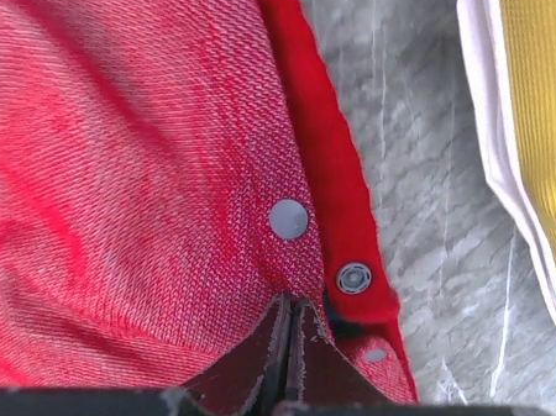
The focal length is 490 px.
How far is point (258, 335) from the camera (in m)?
0.109
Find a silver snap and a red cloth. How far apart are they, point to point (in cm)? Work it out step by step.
Silver snap: pixel (353, 279), depth ≈ 16.5 cm
Red cloth: pixel (116, 136), depth ≈ 15.8 cm
Difference across the image ≈ 9.2 cm
Depth difference = 16.5 − 15.8 = 0.7 cm
Distance = √(difference across the image² + depth difference²) = √(9.2² + 0.7²) = 9.2 cm
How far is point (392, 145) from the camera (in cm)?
21.8
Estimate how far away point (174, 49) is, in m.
0.153
